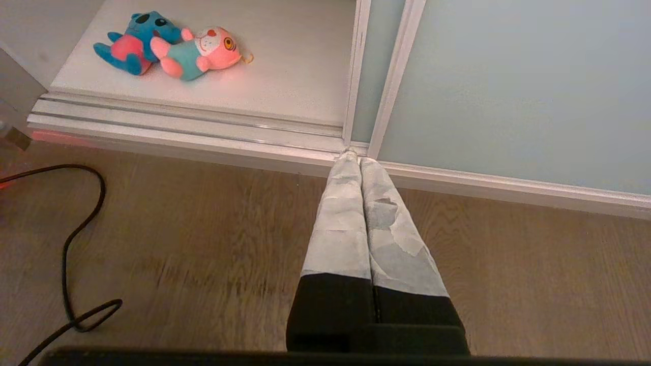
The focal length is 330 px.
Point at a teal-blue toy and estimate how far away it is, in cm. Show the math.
Position in the image: (129, 55)
Opposite edges: (111, 64), (166, 18)
Size in the image = sqrt((166 - 111)^2 + (64 - 18)^2) = 72 px
True size: about 17.1 cm
Depth = focal length * true size / size in the image = 330 * 17.1 / 72 = 78.4 cm
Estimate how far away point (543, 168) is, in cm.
68.5
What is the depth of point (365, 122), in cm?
67.1
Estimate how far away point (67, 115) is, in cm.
76.5
